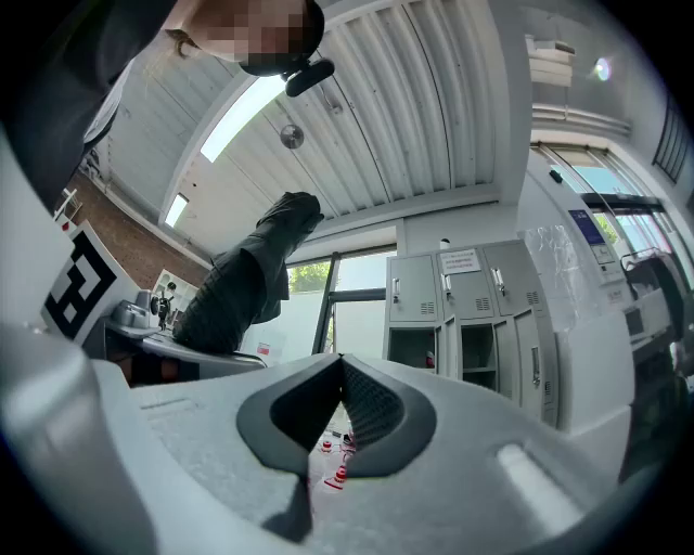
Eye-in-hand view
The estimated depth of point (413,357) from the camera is 3 feet.
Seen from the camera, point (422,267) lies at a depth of 3 feet.
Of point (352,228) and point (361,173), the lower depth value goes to point (361,173).
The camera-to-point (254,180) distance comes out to 6 feet.
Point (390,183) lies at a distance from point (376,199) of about 1 foot.
